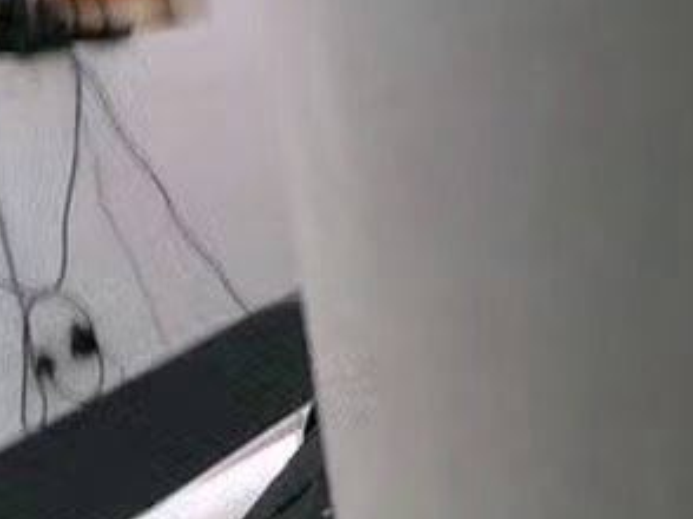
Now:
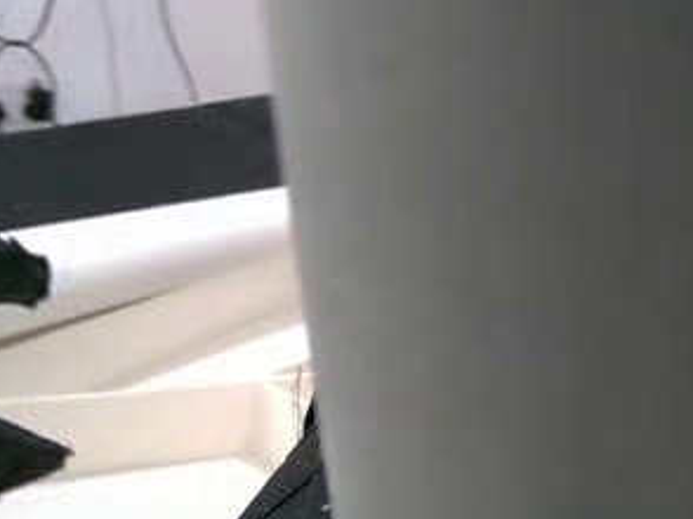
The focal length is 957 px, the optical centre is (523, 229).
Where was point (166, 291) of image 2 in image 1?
out of view
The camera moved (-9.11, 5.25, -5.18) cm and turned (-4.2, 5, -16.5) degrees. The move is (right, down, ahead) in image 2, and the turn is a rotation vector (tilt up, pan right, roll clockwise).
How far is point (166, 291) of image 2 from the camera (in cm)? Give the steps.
In image 1: out of view, so can't triangulate
Depth ≈ 37.1 cm
